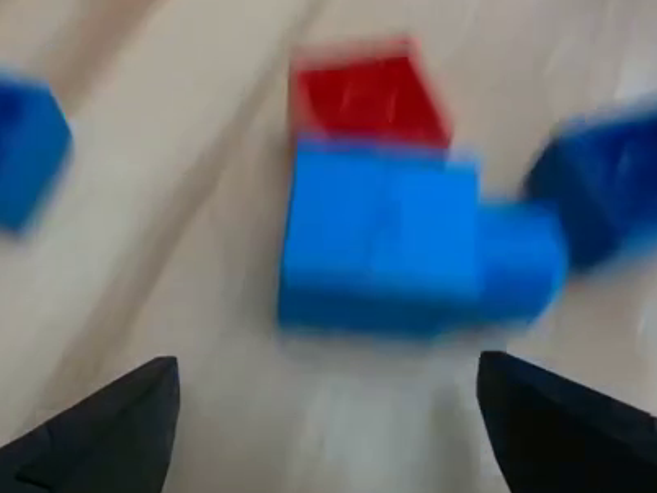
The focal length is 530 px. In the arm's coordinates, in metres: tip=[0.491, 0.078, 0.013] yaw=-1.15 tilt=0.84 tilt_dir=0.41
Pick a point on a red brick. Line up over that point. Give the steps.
Red brick: pixel (366, 92)
Going straight down, the gripper lands at: (318, 395)
Offset right in the picture ~ 0.012 m
Offset up in the picture ~ 0.069 m
Picture right, in the arm's axes = (cos(yaw), sin(yaw)) = (cos(-1.15), sin(-1.15)) = (0.408, -0.913)
Picture up, in the arm's axes = (-sin(yaw), cos(yaw)) = (0.913, 0.408)
Move = offset right * picture right + offset up * picture up = 0.012 * (0.408, -0.913) + 0.069 * (0.913, 0.408) = (0.068, 0.017) m
Target = tip + move = (0.491, 0.078) + (0.068, 0.017) = (0.559, 0.095) m
Distance to move = sqrt(0.068**2 + 0.017**2) = 0.070 m
Lined up before moving (within 0.02 m)? 0.070 >= 0.02, so no
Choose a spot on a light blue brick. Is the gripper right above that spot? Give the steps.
Light blue brick: pixel (378, 237)
Going straight down, the gripper lands at: (318, 395)
Offset right in the picture ~ 0.011 m
Offset up in the picture ~ 0.024 m
Picture right, in the arm's axes = (cos(yaw), sin(yaw)) = (cos(-1.15), sin(-1.15)) = (0.408, -0.913)
Picture up, in the arm's axes = (-sin(yaw), cos(yaw)) = (0.913, 0.408)
Move = offset right * picture right + offset up * picture up = 0.011 * (0.408, -0.913) + 0.024 * (0.913, 0.408) = (0.026, 0.000) m
Target = tip + move = (0.491, 0.078) + (0.026, 0.000) = (0.517, 0.078) m
Distance to move = sqrt(0.026**2 + 0.000**2) = 0.026 m
Lined up (within 0.02 m)? 0.026 >= 0.02, so no
